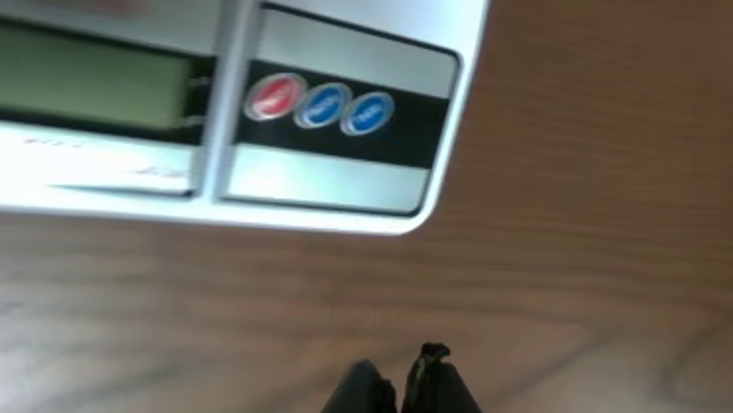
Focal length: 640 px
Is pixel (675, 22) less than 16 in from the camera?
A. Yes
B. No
A

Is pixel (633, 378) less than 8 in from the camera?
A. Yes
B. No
B

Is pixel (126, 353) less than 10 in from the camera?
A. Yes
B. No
A

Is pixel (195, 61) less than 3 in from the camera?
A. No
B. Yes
A

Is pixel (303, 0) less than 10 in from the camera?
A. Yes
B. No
A

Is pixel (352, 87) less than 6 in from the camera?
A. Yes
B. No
B

